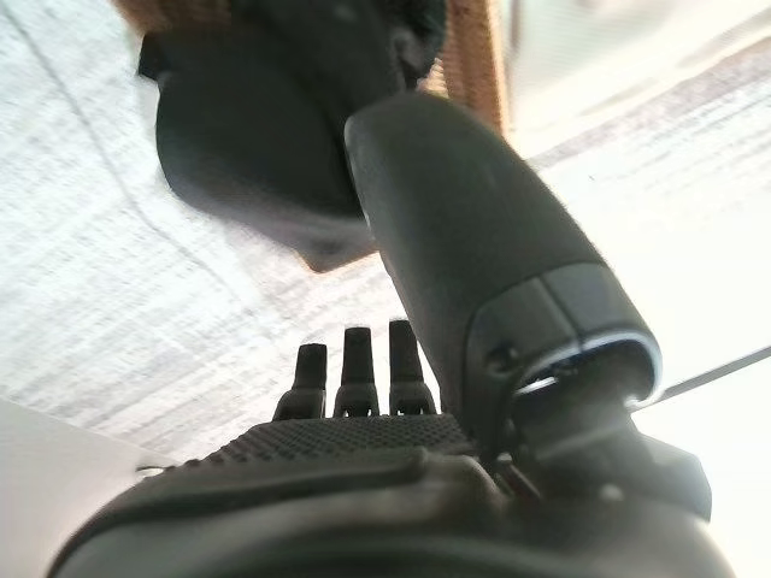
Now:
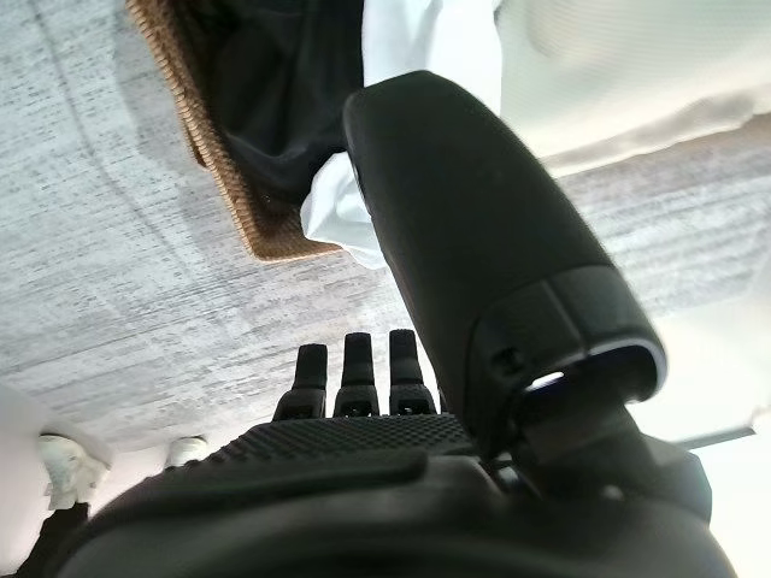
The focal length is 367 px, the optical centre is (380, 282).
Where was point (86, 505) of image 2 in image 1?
hidden
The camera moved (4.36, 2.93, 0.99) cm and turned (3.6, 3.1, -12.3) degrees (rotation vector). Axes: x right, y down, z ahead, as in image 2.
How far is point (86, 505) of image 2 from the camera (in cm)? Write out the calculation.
Same point in image 1: hidden, so can't triangulate
Depth by eye ≈ 89.9 cm
